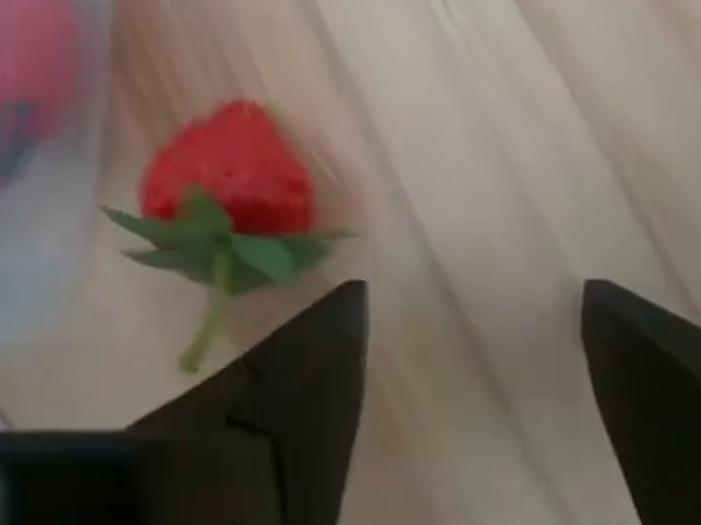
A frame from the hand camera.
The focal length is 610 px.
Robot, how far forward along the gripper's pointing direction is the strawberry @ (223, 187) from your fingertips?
0.6 cm
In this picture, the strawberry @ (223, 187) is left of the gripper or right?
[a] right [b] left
[b] left
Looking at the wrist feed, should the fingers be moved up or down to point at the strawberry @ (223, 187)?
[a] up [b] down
[a] up
